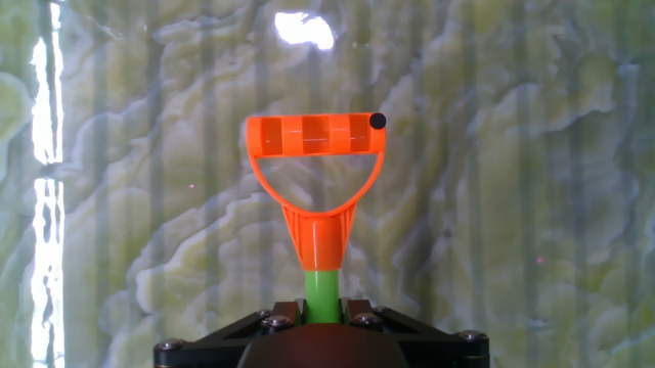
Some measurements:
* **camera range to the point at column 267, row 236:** 35 centimeters.
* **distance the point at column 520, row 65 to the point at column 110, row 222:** 33 centimeters.
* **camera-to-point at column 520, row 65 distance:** 36 centimeters.
